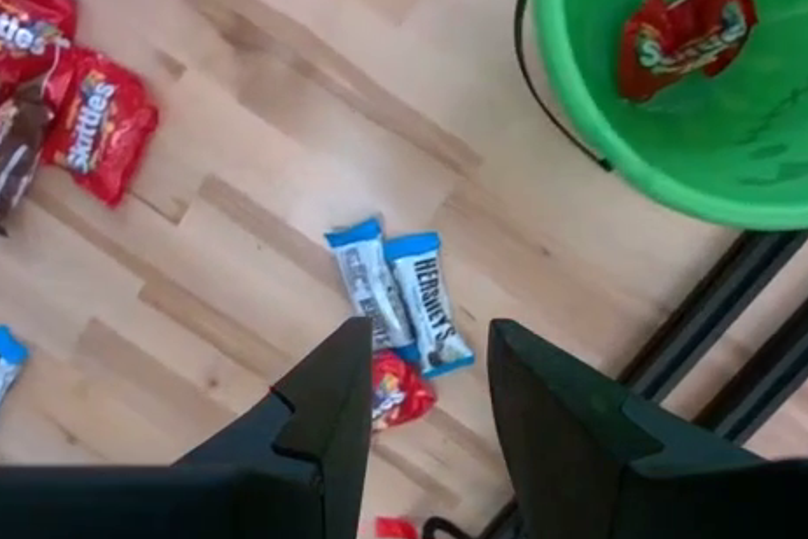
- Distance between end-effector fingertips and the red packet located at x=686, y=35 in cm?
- ~26.8 centimeters
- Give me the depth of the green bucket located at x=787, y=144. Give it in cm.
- ~24.3 centimeters
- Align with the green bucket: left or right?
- right
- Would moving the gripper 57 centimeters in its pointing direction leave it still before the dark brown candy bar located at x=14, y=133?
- no
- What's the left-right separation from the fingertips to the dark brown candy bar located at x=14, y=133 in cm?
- 23.9 centimeters left
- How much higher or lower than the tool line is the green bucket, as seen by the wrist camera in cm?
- 1.5 centimeters up
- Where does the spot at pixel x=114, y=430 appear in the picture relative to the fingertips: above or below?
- below
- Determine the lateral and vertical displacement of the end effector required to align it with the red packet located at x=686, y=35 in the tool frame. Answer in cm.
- 14.2 centimeters right, 5.9 centimeters up
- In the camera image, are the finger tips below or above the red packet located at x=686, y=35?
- below
